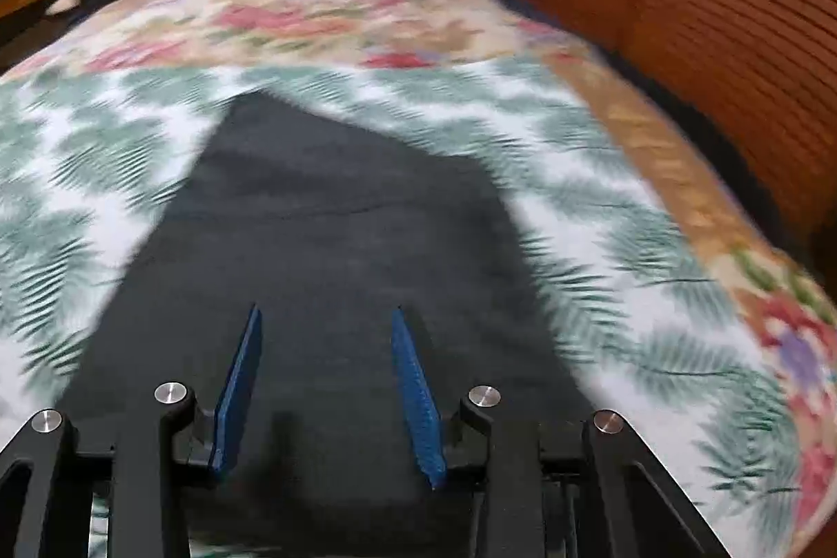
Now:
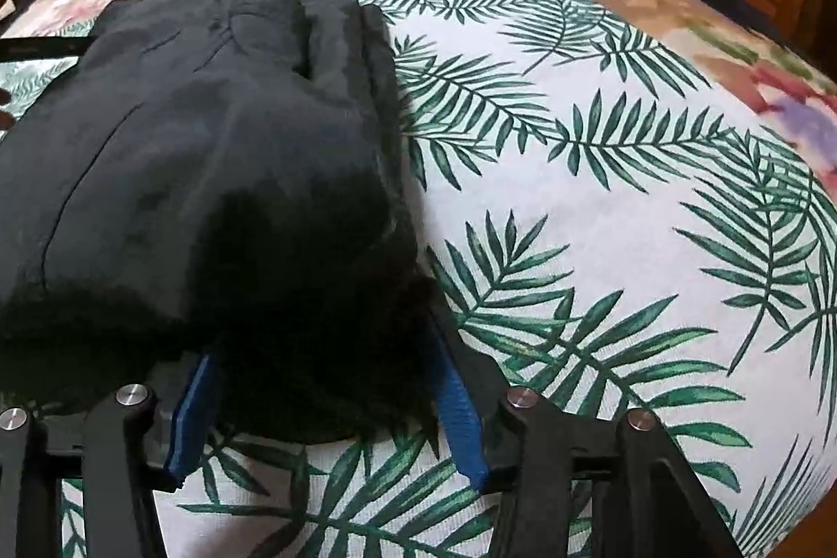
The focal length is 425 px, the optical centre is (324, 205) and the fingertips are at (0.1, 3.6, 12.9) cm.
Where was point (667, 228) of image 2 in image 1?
[685, 440]
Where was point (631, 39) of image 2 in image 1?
[688, 267]
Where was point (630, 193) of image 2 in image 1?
[667, 412]
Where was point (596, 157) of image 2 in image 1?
[650, 381]
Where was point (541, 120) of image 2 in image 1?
[620, 341]
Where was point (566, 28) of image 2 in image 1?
[643, 246]
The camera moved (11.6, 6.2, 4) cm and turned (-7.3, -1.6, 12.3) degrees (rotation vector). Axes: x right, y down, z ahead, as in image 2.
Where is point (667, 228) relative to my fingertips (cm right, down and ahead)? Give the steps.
Same point in image 1: (685, 440)
Lens distortion: too large to triangulate
Depth ≈ 12.2 cm
Right of the camera ≈ 13.0 cm
Down from the camera ≈ 0.9 cm
Offset = (right, down, depth) - fingertips = (13.0, 0.9, 12.2) - (0.1, 3.6, 12.9) = (12.9, -2.7, -0.7) cm
Between the fingers? no
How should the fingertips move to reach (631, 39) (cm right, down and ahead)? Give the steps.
Same point in image 1: (688, 267)
Lens distortion: too large to triangulate
Depth ≈ 21.2 cm
Right of the camera ≈ 20.4 cm
Down from the camera ≈ -11.1 cm
Offset = (right, down, depth) - fingertips = (20.4, -11.1, 21.2) - (0.1, 3.6, 12.9) = (20.3, -14.7, 8.3) cm
Between the fingers? no
